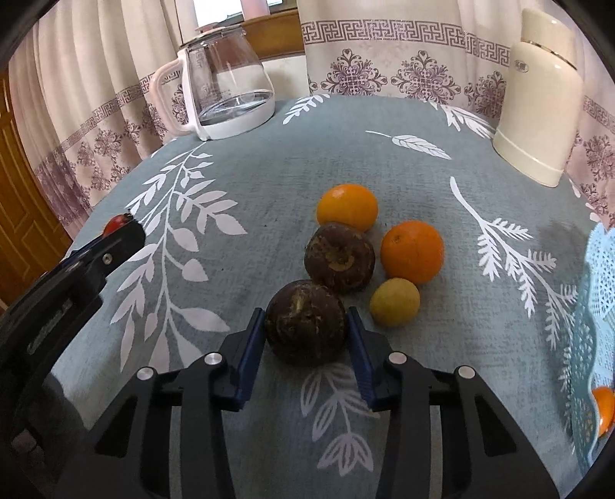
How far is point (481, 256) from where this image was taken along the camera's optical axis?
136 mm

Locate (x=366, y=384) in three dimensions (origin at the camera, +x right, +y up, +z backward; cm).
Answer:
(2.1, -4.6, -7.2)

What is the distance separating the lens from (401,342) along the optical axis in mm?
115

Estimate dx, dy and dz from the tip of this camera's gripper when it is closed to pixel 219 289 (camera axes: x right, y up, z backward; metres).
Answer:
(-0.060, 0.011, -0.025)

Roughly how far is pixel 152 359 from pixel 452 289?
0.20 meters

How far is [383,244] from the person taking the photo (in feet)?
0.44

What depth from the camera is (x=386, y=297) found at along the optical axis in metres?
0.12

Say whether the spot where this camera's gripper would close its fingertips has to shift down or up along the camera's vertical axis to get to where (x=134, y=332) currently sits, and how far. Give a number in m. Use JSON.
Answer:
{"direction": "down", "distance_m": 0.024}

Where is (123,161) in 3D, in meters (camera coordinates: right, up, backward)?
(-0.621, 0.312, -0.585)

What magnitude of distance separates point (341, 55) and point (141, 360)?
553mm

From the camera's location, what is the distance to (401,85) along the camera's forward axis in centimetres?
37.1

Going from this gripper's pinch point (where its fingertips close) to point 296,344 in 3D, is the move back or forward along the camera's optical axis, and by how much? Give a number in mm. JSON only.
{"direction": "back", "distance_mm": 27}

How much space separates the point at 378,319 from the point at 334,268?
38 millimetres

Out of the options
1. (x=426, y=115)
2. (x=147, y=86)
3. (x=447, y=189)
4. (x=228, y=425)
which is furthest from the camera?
(x=147, y=86)

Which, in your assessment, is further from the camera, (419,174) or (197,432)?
(419,174)

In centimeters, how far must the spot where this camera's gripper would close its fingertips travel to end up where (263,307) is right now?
3.0

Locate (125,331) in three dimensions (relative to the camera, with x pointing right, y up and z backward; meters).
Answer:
(-0.142, -0.062, -0.139)

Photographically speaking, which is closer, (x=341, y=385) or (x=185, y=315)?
(x=341, y=385)

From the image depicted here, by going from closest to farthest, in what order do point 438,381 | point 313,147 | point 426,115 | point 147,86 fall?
point 438,381
point 313,147
point 426,115
point 147,86

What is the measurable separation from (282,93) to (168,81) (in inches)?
12.01

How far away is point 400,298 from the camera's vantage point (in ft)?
0.37

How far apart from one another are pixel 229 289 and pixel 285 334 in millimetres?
66

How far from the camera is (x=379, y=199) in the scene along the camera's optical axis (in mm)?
185

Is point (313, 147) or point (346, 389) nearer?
point (346, 389)

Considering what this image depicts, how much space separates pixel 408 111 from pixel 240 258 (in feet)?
1.11

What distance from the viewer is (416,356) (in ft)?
0.35

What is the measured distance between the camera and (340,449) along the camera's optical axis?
0.08 m
